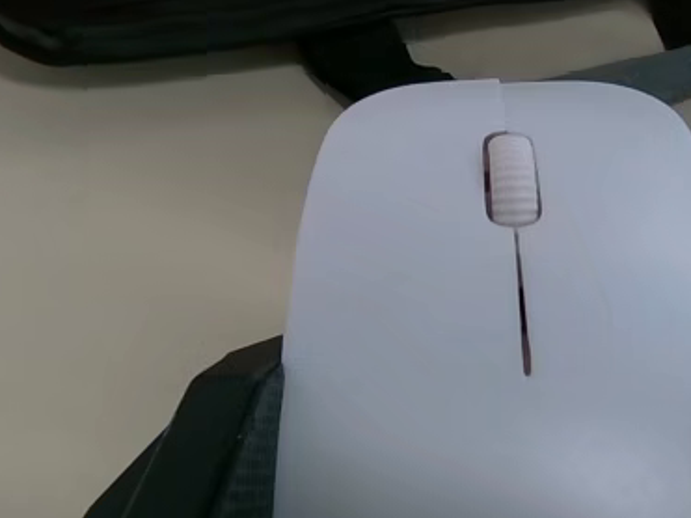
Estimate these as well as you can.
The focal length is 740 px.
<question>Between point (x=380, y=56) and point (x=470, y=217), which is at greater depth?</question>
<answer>point (x=380, y=56)</answer>
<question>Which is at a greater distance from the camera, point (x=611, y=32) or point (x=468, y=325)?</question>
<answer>point (x=611, y=32)</answer>
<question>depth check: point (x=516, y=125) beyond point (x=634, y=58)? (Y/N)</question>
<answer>N</answer>
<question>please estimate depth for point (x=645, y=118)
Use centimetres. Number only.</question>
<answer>10.3</answer>
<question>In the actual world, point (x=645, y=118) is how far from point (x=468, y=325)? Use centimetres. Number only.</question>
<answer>4.7</answer>
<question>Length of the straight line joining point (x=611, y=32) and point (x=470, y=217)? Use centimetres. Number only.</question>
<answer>19.7</answer>
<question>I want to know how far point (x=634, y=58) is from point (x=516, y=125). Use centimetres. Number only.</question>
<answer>16.9</answer>
